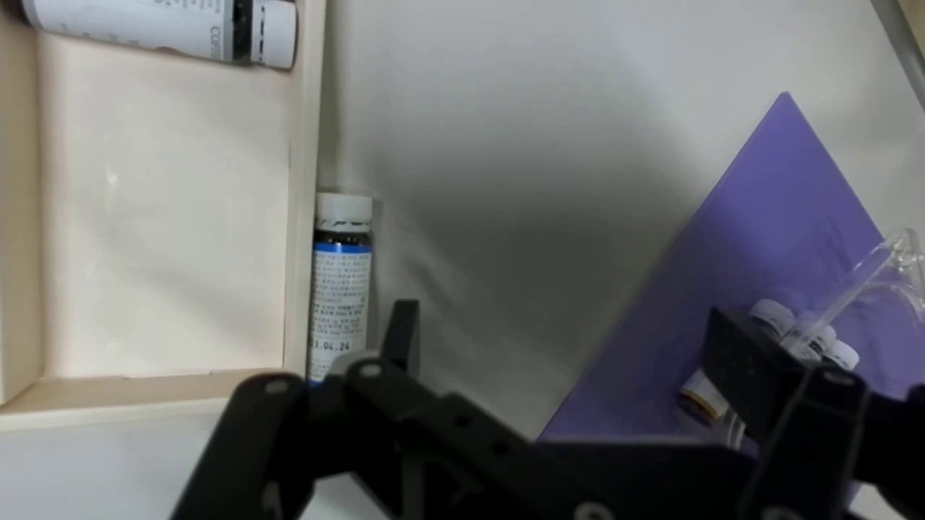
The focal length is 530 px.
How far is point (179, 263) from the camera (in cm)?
19.9
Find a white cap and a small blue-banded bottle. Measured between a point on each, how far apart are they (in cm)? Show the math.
White cap: at (344, 211), depth ≈ 20.2 cm
Small blue-banded bottle: at (339, 296), depth ≈ 20.6 cm
Difference across the image ≈ 3.3 cm
Depth difference = 20.6 - 20.2 = 0.4 cm
Total distance = √(difference across the image² + depth difference²) = √(3.3² + 0.4²) = 3.3 cm
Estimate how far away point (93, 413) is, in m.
0.176
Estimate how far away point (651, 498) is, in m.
0.083
